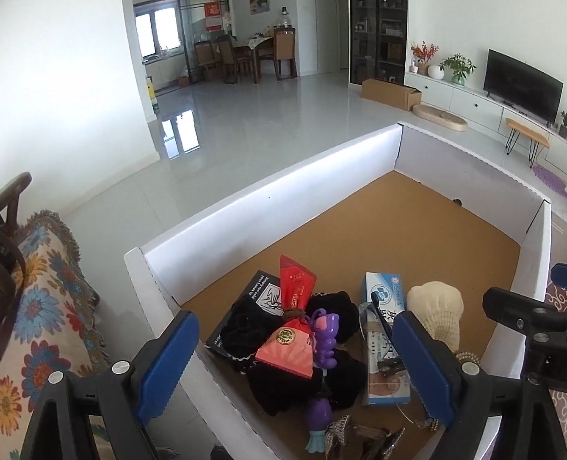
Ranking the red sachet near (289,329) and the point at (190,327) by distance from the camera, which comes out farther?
the red sachet near (289,329)

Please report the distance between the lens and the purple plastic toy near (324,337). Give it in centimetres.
approx. 20 cm

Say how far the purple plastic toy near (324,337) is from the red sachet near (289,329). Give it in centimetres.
approx. 3 cm

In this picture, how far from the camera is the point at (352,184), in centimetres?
approx. 40 cm

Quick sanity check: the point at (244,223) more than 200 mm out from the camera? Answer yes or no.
yes

